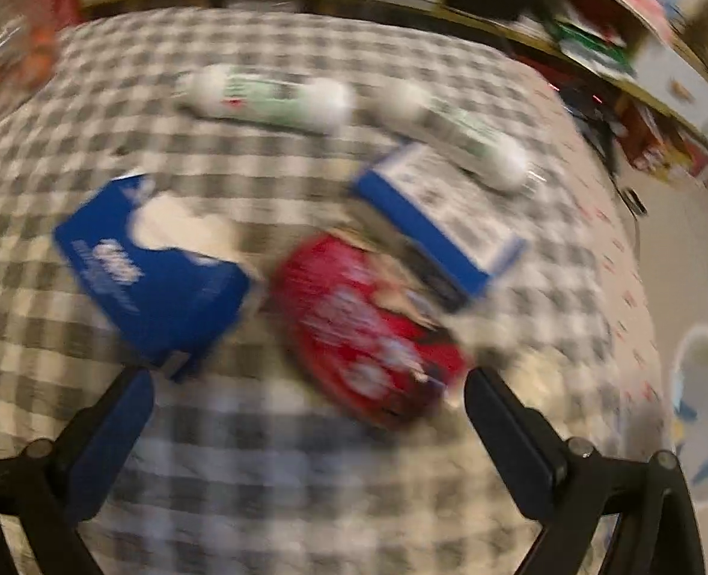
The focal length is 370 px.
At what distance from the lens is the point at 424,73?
0.275m

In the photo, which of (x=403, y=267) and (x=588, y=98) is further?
(x=588, y=98)

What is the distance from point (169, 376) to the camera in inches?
5.88

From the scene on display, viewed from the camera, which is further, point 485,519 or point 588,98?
point 588,98

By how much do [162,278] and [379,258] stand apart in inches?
3.83

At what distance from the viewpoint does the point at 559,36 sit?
1.937 feet

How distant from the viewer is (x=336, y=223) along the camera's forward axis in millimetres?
203

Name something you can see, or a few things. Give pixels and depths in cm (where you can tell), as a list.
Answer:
- red can (359, 333): 13.4 cm
- blue tissue box (155, 261): 15.3 cm
- checked tablecloth (263, 489): 14.5 cm
- blue-and-white carton (443, 213): 18.7 cm
- clear jar (11, 39)

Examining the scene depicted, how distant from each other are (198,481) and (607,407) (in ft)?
0.778

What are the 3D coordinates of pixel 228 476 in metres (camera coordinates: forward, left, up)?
(0.144, 0.054, -0.086)

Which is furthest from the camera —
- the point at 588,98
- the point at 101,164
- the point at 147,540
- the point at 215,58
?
the point at 588,98

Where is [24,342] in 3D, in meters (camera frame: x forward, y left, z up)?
(0.137, 0.173, -0.033)

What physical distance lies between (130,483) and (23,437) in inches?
2.57

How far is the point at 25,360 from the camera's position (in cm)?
13.4

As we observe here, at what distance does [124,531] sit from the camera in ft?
0.394

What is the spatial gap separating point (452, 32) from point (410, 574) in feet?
2.864

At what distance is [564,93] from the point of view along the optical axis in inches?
26.23

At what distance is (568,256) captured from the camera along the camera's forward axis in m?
0.225
